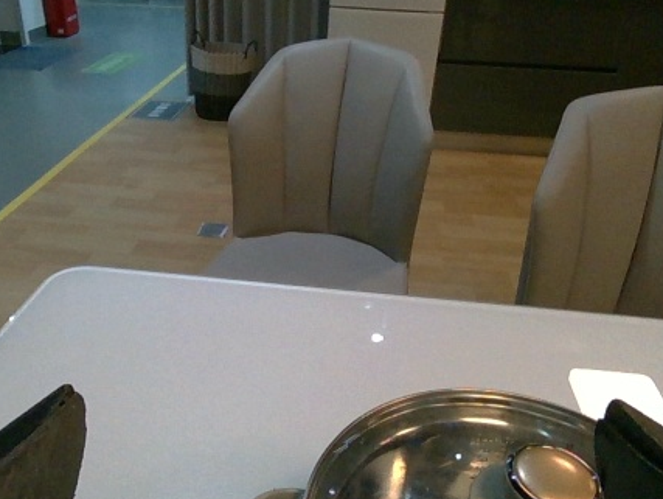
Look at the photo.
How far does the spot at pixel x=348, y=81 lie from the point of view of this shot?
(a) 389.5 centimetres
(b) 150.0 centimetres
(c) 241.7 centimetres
(b) 150.0 centimetres
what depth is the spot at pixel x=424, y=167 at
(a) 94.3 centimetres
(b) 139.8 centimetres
(b) 139.8 centimetres
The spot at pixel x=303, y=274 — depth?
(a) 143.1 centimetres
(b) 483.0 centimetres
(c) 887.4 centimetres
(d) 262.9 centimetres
(a) 143.1 centimetres
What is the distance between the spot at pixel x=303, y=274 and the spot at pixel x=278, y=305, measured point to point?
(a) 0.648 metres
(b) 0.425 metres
(a) 0.648 metres
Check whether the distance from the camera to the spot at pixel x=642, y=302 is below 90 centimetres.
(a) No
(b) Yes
(a) No
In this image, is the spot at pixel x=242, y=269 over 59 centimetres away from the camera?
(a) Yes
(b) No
(a) Yes
